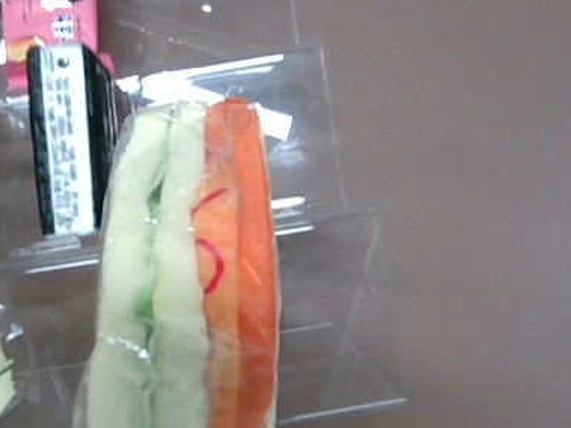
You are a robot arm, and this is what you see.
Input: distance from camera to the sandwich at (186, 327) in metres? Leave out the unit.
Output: 0.120
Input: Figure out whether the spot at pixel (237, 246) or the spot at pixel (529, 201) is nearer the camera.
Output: spot at pixel (237, 246)
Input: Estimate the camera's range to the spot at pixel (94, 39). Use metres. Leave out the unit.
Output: 0.297
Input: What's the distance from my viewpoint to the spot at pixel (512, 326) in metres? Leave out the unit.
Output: 0.389
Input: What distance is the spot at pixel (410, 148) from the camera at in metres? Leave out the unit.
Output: 0.383
